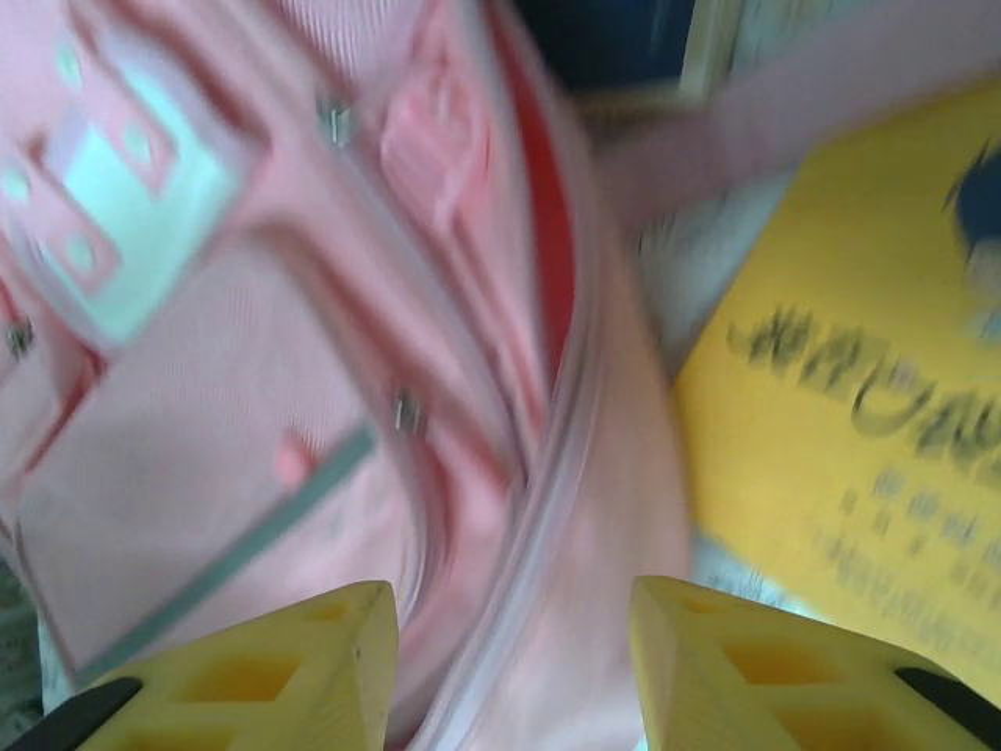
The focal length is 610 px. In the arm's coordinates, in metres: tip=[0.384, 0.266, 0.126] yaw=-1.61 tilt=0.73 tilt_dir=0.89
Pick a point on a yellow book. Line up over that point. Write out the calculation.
Yellow book: pixel (845, 452)
Going straight down, the gripper lands at: (707, 490)
Gap right in the picture ≈ 0.035 m
Gap up in the picture ≈ 0.013 m
Picture right, in the arm's axes = (cos(yaw), sin(yaw)) = (cos(-1.61), sin(-1.61)) = (-0.039, -0.999)
Picture up, in the arm's axes = (-sin(yaw), cos(yaw)) = (0.999, -0.039)
Move = gap right × picture right + gap up × picture up = 0.035 × (-0.039, -0.999) + 0.013 × (0.999, -0.039) = (0.012, -0.035) m
Target = tip + move = (0.384, 0.266) + (0.012, -0.035) = (0.396, 0.231) m
Length of the move = √(0.012² + (-0.035)²) = 0.037 m
Lined up already (within 0.02 m)? 0.037 ≥ 0.02, so no
